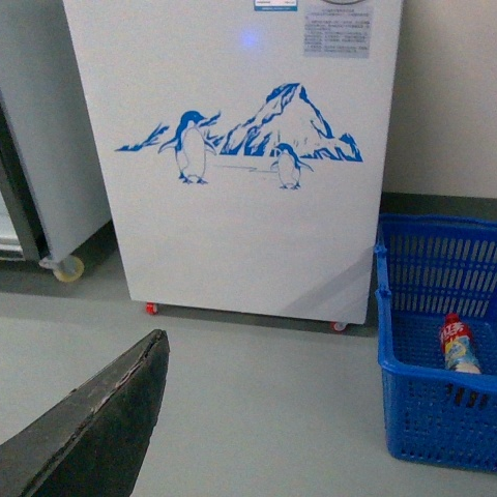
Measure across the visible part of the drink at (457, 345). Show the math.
True size ≈ 5.4 cm
Endpoints: (442, 349), (470, 342)
Apparent size = √((470 − 442)² + (349 − 342)²) = 29 px
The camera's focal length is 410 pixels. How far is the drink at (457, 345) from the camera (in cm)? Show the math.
Depth = focal length × true size ÷ apparent size = 410 × 5.4 ÷ 29 = 76.3 cm
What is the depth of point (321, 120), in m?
0.668
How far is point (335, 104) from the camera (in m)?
0.652
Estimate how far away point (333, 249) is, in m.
0.787
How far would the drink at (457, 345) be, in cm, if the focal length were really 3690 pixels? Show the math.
Depth = focal length × true size ÷ apparent size = 3690 × 5.4 ÷ 29 = 687.1 cm
